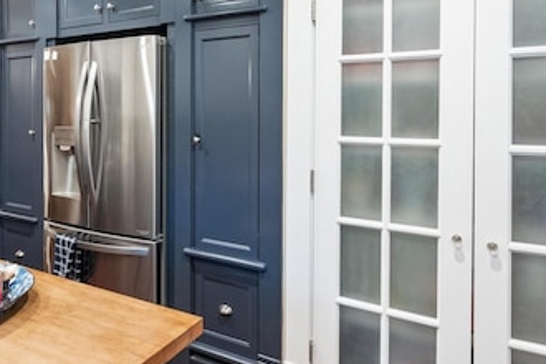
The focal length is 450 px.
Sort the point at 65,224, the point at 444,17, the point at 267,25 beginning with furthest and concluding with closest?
the point at 65,224 → the point at 267,25 → the point at 444,17

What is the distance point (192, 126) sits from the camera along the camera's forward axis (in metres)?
2.29

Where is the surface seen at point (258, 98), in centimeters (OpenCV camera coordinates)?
(-7, -40, 209)

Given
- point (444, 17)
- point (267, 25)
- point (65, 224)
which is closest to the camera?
point (444, 17)

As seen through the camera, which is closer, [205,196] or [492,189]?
[492,189]

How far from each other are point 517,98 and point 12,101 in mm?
2961

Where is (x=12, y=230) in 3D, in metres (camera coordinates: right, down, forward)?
(-1.79, 0.32, 3.05)

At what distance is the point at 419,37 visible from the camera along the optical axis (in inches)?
69.9

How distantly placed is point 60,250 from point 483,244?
218cm

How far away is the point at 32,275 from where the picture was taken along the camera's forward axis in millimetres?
1498

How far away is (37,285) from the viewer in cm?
151

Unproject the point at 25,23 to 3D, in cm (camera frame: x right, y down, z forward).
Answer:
(-165, -105, 280)

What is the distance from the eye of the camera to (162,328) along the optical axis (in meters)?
1.26

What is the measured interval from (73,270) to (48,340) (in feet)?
5.02

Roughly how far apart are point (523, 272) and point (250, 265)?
110 centimetres

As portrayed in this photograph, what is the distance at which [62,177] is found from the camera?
8.82 feet

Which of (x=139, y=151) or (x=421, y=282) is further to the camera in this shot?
(x=139, y=151)

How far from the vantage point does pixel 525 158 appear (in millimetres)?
1688

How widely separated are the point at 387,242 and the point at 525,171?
0.57m

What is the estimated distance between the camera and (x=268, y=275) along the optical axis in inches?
85.8

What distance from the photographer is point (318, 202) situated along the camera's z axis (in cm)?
204

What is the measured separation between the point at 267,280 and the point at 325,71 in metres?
0.99
